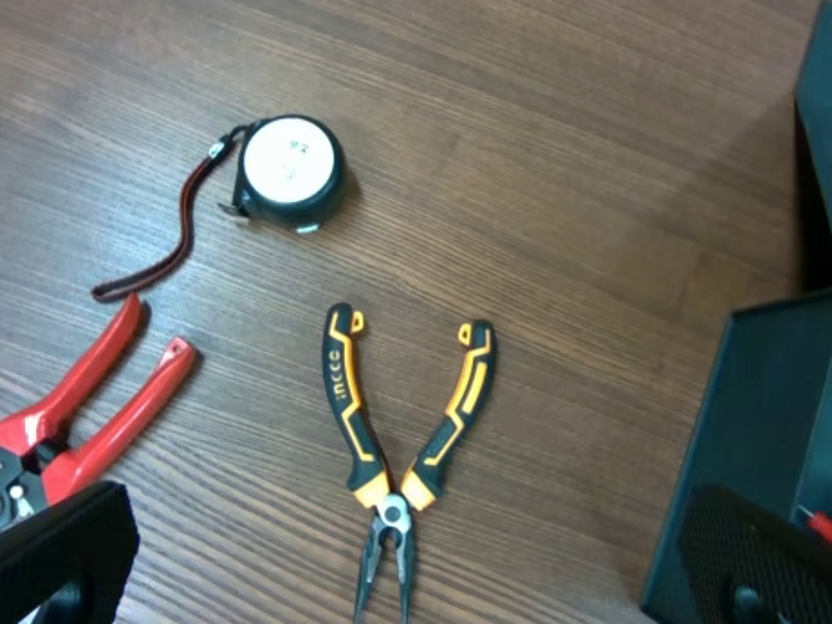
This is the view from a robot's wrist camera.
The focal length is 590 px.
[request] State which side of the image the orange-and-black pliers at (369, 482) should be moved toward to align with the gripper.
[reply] right
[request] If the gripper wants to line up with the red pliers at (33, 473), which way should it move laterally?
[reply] left
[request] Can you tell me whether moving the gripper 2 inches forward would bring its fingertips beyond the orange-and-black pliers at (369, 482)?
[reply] nope
